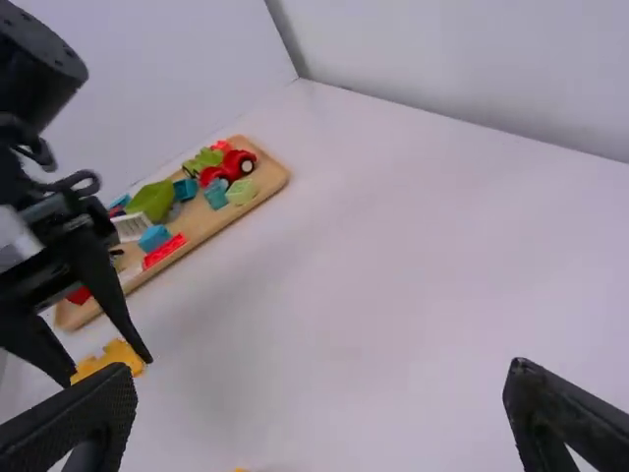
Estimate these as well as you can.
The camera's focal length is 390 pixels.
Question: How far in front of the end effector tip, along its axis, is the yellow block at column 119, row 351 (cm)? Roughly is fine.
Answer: around 9 centimeters

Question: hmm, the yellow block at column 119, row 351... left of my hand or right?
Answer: left

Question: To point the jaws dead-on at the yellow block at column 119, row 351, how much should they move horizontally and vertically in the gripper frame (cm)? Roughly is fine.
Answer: 11 centimeters left / 8 centimeters down

